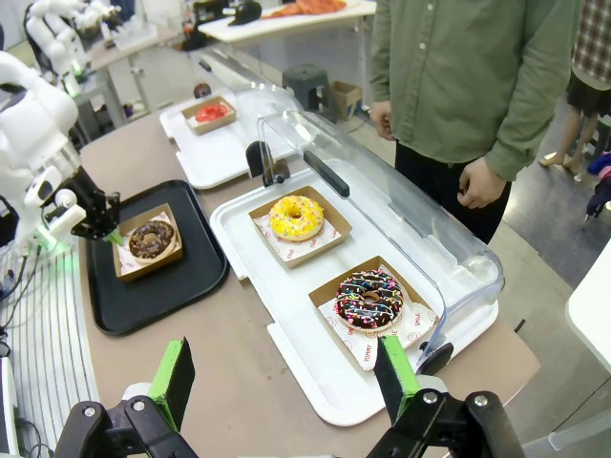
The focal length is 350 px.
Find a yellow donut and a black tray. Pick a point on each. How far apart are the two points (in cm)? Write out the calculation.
Yellow donut: pixel (296, 217), depth ≈ 60.7 cm
Black tray: pixel (126, 305), depth ≈ 53.8 cm
Difference across the image ≈ 33.3 cm
Depth difference = 60.7 − 53.8 = 6.9 cm
Straight-line distance = √(difference across the image² + depth difference²) = √(33.3² + 6.9²) = 34.0 cm
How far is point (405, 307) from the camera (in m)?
0.47
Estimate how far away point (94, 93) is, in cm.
203.0
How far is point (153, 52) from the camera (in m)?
3.30
